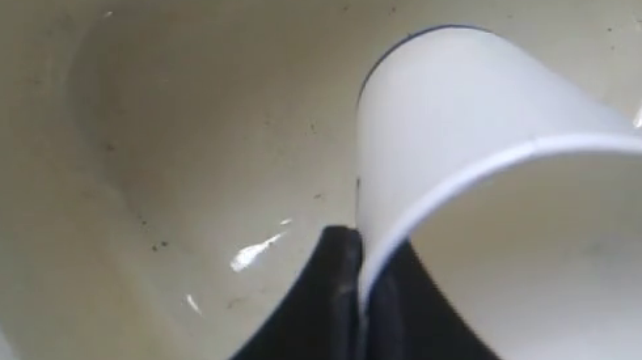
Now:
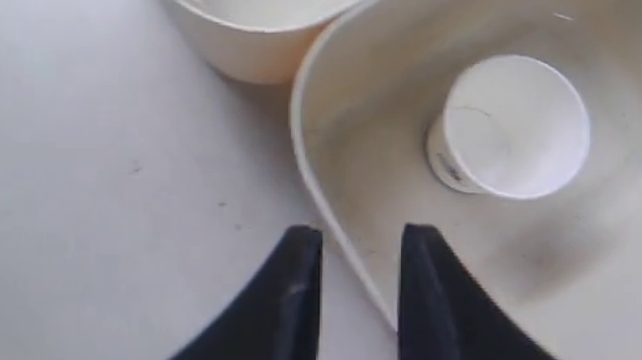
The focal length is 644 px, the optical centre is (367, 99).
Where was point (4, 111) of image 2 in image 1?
out of view
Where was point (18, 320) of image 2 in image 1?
out of view
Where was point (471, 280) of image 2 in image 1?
on the gripper
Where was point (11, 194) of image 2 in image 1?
out of view
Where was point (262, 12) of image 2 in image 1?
out of view
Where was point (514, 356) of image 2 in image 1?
on the gripper
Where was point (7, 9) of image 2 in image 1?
out of view
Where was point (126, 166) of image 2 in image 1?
out of view
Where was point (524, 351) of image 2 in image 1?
on the gripper
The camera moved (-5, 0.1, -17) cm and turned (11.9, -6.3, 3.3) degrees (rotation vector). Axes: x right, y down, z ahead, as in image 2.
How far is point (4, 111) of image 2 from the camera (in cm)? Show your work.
Match in image 1: out of view, so can't triangulate
Depth ≈ 36.4 cm
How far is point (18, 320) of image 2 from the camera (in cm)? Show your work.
Match in image 1: out of view, so can't triangulate
Depth ≈ 34.5 cm
